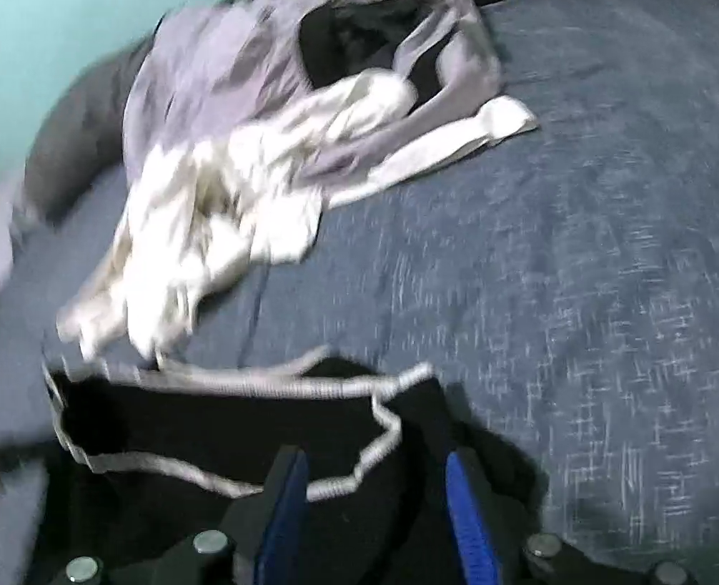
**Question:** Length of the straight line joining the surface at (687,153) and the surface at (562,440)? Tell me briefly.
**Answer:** Roughly 22.7cm.

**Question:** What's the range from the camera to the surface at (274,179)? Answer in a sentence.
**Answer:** The surface at (274,179) sits about 39.1cm away.

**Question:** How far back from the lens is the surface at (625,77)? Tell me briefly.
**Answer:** Somewhere near 31.2cm.

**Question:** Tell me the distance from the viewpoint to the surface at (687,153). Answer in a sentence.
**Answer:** The surface at (687,153) sits about 23.6cm away.

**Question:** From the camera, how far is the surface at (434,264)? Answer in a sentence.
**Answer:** It's about 28.1cm away.

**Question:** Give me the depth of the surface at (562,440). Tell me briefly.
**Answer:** 18.2cm.

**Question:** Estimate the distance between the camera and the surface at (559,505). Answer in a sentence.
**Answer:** The depth is 16.4cm.

